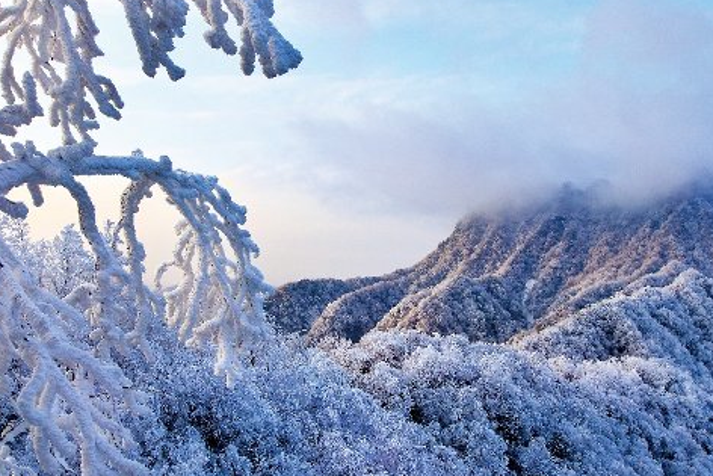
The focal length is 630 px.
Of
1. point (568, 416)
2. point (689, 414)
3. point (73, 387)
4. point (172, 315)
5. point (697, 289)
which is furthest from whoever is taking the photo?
point (697, 289)

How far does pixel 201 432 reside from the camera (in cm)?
1207

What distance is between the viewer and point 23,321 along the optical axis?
252 cm

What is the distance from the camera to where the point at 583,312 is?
140 ft

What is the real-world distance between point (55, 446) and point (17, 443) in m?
8.73

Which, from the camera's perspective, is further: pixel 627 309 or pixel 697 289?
pixel 697 289

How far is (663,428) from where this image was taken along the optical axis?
22535 millimetres

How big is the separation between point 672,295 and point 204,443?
5106cm

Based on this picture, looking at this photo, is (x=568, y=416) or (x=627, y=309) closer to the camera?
(x=568, y=416)

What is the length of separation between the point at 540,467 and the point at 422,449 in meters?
4.07

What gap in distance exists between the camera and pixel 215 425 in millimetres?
12258

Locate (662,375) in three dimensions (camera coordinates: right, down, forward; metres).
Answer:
(13.91, 6.27, 27.42)

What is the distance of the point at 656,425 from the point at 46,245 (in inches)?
836

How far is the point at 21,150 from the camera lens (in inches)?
107

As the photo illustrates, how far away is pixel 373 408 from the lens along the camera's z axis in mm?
15604

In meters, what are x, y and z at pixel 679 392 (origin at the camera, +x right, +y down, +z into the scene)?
(14.41, 6.91, 26.87)

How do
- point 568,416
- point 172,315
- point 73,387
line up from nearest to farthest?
point 73,387 < point 172,315 < point 568,416

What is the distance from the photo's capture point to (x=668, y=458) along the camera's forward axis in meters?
21.4

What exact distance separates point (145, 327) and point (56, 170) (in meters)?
0.99

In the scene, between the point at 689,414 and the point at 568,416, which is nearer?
the point at 568,416

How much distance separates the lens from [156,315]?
3.36 meters

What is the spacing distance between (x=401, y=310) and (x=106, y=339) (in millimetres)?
53191

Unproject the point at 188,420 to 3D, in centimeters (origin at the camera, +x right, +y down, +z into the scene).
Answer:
(-325, 358, 1221)
